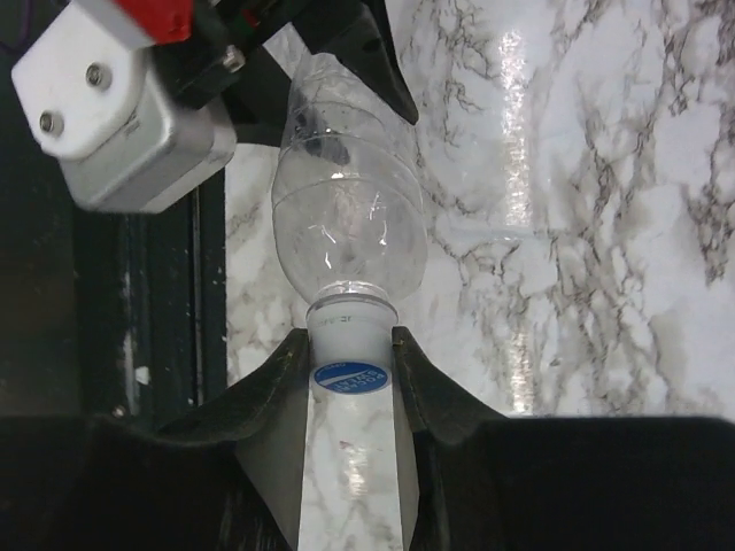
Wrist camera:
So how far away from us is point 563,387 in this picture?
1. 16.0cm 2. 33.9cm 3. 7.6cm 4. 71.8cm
2. 33.9cm

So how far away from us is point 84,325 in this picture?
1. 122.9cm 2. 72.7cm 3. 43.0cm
3. 43.0cm

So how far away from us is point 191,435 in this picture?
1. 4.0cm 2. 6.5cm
2. 6.5cm

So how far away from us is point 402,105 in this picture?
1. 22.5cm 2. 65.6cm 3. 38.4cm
1. 22.5cm

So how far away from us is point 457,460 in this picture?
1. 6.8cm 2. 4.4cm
2. 4.4cm

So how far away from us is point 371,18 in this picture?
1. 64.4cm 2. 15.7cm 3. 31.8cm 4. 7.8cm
2. 15.7cm

